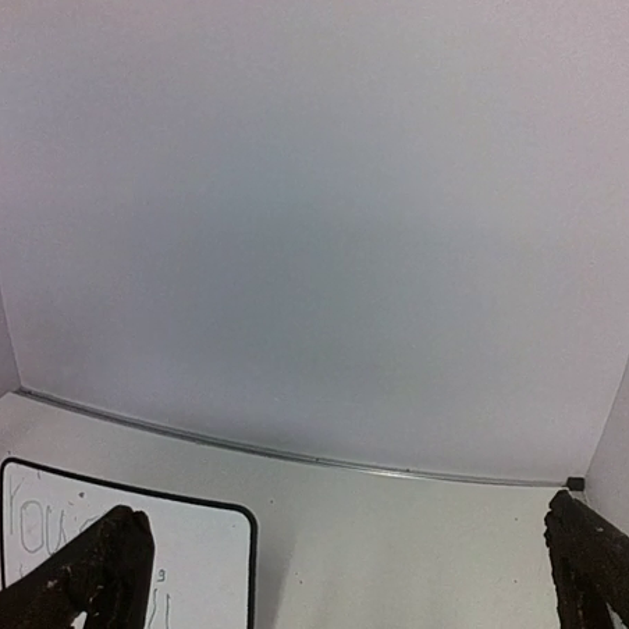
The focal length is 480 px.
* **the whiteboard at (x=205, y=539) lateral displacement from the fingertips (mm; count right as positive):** -129
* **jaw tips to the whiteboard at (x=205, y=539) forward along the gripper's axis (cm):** 19
